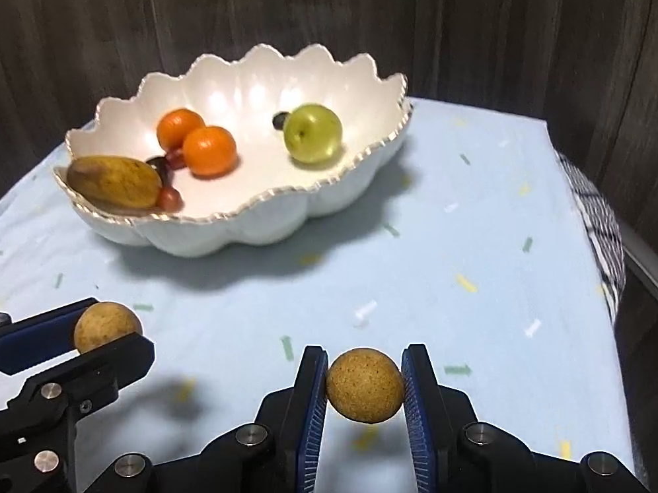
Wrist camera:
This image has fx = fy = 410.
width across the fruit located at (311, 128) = 47 mm
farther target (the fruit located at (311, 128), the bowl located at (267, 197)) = the fruit
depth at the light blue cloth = 260 mm
